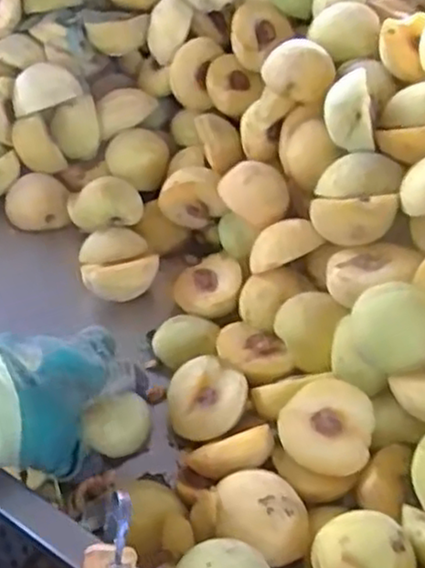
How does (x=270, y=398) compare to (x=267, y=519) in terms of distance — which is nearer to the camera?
(x=267, y=519)

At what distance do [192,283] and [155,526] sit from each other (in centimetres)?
22.3

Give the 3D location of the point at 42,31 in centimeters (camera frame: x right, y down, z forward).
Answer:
(-16.2, -23.7, 67.9)

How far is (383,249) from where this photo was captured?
53.3 centimetres

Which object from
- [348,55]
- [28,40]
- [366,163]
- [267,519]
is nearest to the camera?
[267,519]

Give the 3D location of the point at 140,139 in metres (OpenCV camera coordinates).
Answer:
(-0.067, -0.131, 0.658)

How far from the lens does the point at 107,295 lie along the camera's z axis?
1.887ft

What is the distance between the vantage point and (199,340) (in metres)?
0.550

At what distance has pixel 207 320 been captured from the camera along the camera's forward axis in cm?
56.4

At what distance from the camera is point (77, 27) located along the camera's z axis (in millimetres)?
668

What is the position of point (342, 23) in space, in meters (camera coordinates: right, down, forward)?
(0.107, -0.216, 0.617)

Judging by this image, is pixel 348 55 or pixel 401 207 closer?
pixel 401 207

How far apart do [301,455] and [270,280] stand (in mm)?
153

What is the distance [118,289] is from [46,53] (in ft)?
0.860

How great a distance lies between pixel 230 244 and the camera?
60.8 cm

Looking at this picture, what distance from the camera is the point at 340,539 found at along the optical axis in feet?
1.334

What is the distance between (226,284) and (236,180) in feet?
0.277

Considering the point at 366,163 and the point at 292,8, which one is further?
the point at 292,8

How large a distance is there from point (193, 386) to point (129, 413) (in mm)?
51

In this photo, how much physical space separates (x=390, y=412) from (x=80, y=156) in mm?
369

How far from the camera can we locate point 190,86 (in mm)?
674

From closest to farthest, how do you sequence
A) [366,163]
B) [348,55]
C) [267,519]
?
1. [267,519]
2. [366,163]
3. [348,55]

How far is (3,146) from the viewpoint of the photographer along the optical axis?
66.9 centimetres
